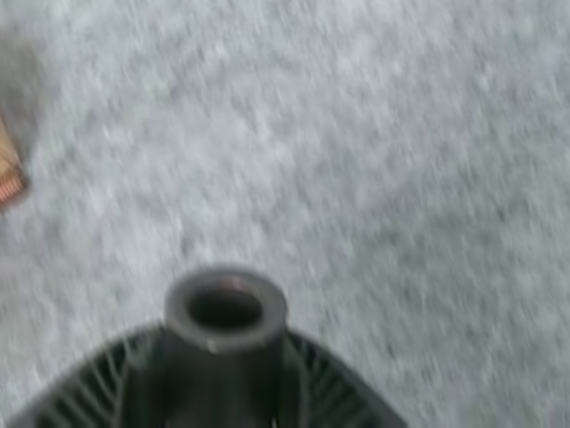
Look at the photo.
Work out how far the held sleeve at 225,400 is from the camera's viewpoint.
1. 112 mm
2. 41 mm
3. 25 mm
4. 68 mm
1
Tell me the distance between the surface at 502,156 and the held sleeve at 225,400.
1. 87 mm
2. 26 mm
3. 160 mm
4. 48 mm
3
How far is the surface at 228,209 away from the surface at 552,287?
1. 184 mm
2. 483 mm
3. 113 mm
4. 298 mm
3
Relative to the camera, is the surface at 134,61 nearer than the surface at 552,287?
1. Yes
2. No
2
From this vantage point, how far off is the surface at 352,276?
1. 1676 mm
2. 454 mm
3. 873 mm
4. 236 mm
4
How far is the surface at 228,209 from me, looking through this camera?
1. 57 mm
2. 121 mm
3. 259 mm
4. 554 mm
3
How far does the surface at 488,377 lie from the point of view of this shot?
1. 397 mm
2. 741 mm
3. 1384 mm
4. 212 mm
4
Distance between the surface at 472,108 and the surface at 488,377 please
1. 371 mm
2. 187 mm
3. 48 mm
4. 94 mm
4
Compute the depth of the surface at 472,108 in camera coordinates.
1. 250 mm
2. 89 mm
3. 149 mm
1
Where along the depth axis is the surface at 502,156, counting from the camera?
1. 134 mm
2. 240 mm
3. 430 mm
2
